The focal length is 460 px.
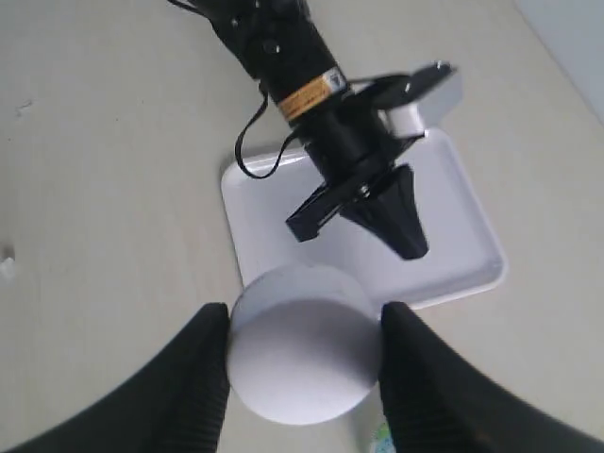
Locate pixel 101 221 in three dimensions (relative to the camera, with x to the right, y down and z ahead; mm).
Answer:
(-202, 13, 474)

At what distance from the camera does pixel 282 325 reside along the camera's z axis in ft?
0.339

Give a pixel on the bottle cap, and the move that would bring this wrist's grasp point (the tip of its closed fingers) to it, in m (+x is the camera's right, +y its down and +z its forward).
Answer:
(302,345), offset (-0.001, -0.005, -0.023)

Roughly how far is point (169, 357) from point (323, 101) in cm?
26.0

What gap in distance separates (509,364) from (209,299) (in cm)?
28.8

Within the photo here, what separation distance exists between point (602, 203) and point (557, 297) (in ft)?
0.424

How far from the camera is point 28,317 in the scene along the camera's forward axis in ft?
1.430

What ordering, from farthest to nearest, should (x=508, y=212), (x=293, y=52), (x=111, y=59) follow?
(x=111, y=59) > (x=508, y=212) > (x=293, y=52)

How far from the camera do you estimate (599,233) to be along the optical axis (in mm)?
501

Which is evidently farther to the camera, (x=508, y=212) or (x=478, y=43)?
(x=478, y=43)

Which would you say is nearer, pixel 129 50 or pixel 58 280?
pixel 58 280

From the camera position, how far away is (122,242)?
467 millimetres

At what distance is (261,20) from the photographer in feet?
1.038

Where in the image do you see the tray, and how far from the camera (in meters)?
(462, 236), 0.485 meters

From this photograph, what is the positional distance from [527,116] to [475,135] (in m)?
0.072

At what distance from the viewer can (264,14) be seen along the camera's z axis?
0.315 metres

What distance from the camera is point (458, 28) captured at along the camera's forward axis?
0.598 meters

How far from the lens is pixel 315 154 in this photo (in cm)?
33.8

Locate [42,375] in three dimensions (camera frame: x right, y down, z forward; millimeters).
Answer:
(-230, 149, 418)
